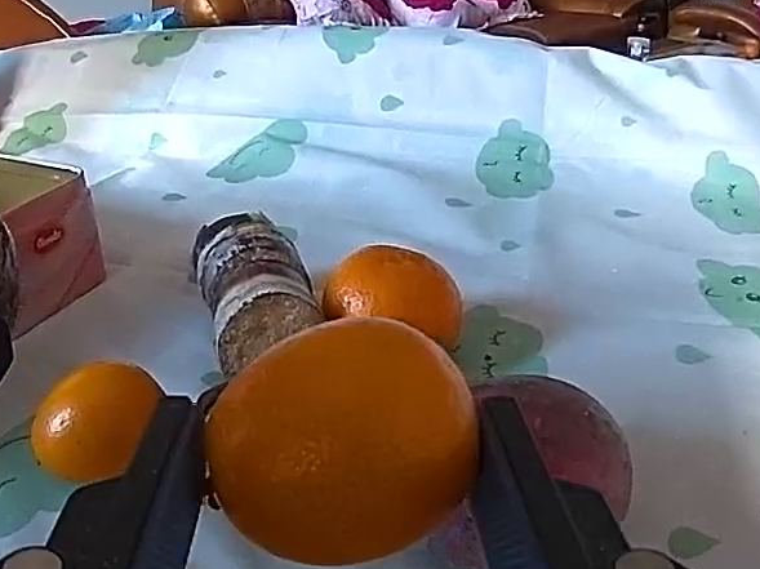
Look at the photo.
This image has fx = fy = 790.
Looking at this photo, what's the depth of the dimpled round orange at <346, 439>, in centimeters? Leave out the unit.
10.1
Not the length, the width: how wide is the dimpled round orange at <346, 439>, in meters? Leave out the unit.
0.038
